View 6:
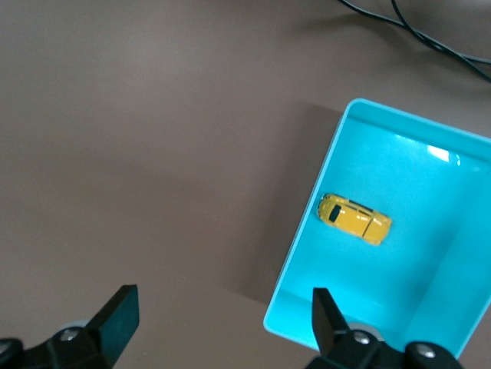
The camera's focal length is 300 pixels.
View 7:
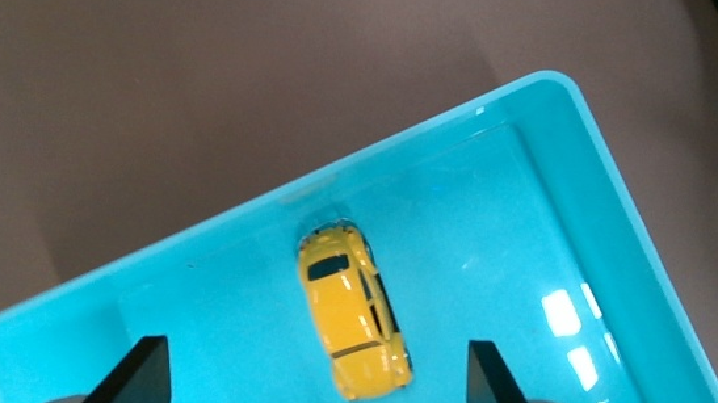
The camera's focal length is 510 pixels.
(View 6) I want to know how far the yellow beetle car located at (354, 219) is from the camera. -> Around 16.7 in.
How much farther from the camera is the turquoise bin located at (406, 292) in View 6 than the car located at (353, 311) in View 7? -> 6.5 in.
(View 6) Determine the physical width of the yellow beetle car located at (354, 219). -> Around 1.8 in.
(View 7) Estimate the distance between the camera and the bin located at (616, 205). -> Around 8.5 in.
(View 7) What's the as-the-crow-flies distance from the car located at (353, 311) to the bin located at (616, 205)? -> Around 6.0 in.
